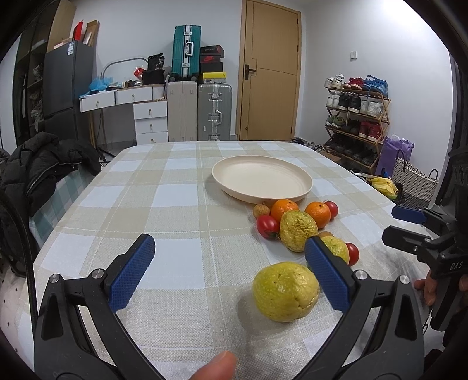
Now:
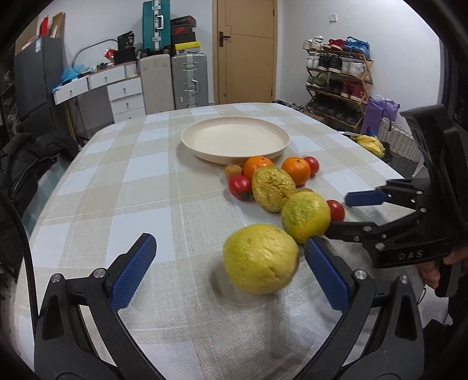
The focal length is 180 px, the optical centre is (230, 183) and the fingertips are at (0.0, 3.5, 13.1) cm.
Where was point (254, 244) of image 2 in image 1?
[283, 278]
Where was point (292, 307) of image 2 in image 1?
[308, 335]
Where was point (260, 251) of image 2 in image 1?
[288, 284]
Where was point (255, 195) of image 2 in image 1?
[282, 236]
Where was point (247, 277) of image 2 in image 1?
[275, 305]
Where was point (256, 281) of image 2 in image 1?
[282, 309]
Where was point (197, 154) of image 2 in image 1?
[226, 191]
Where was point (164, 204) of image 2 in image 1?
[194, 235]
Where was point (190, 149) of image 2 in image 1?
[220, 185]
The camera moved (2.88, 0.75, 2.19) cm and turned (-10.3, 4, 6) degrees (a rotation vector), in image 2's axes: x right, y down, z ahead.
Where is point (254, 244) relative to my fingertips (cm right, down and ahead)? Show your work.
Same point in image 1: (283, 278)
Lens distortion: too large to triangulate
Depth by eye ~ 12.5 cm
Right of the camera ~ 1.8 cm
Down from the camera ~ 4.5 cm
From the fingertips = (right, down, depth) - fingertips = (1.8, 4.5, 12.5) - (0.0, 3.5, 13.1) = (1.8, 1.0, -0.6) cm
Would the fingertips close on that exact spot? yes
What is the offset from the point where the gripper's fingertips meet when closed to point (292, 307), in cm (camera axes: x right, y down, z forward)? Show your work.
Same point in image 1: (308, 335)
Lens distortion: too large to triangulate
Depth by eye ~ 13.4 cm
Right of the camera ~ 6.0 cm
Down from the camera ~ 11.9 cm
From the fingertips = (right, down, depth) - fingertips = (6.0, 11.9, 13.4) - (0.0, 3.5, 13.1) = (6.0, 8.4, 0.3) cm
Would the fingertips close on that exact spot? no
